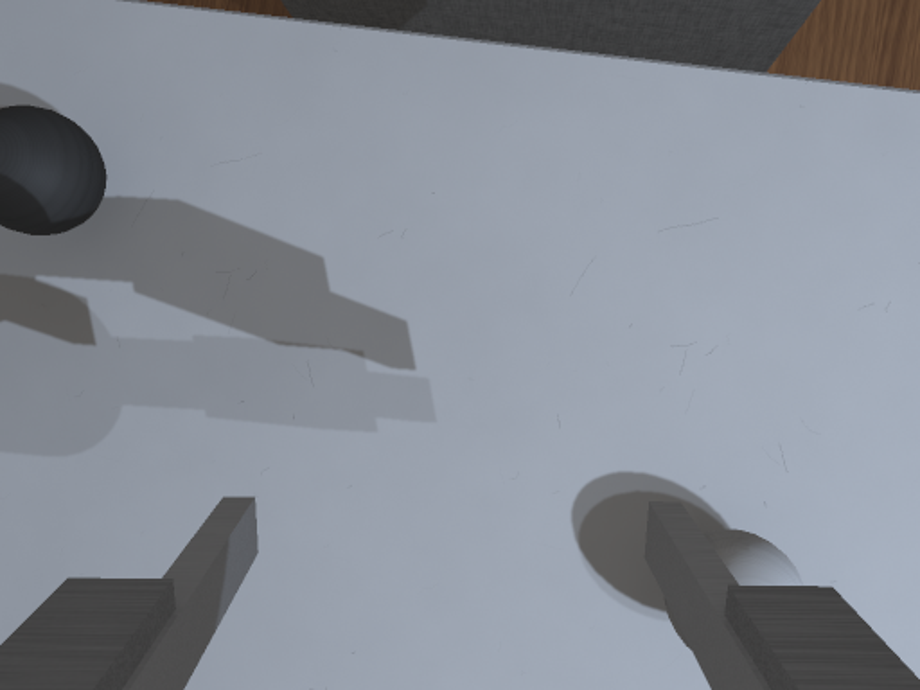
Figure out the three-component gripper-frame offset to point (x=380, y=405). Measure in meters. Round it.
left by 0.03, up by 0.00, forward by 0.09

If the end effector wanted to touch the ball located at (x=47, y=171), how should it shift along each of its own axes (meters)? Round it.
left by 0.13, up by 0.08, forward by 0.08

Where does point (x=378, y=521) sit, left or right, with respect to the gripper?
left

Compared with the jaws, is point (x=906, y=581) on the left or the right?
right

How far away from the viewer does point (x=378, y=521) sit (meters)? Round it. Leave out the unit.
0.24

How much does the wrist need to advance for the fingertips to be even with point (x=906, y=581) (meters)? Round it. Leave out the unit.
0.05

